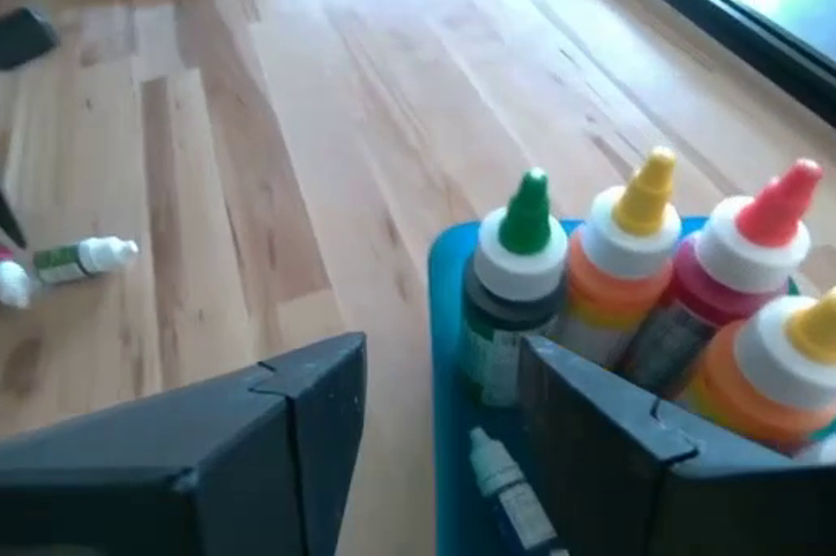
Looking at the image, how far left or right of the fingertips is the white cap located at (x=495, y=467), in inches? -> Right by 1.0 in.
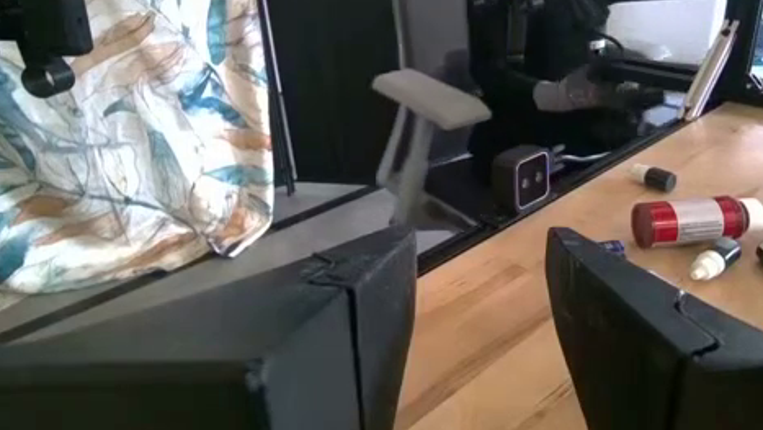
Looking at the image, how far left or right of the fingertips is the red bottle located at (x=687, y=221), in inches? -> Right by 6.9 in.
